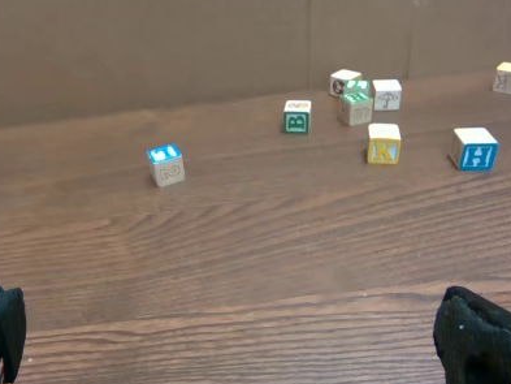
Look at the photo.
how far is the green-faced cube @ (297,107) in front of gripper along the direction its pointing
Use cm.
41.1 cm.
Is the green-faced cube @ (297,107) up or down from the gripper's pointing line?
It's down.
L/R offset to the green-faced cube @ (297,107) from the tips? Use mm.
Around 99 mm right.
